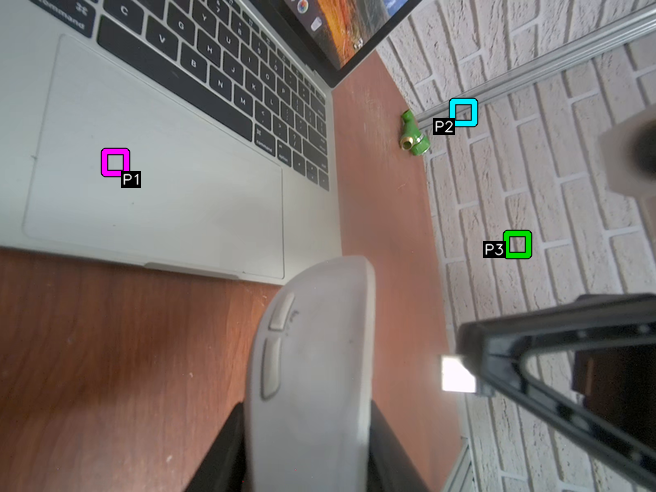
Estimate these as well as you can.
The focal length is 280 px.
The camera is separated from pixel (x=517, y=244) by 62.2 centimeters.
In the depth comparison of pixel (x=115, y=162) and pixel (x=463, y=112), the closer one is pixel (x=115, y=162).
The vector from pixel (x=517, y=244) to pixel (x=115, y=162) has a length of 70.6 centimeters.
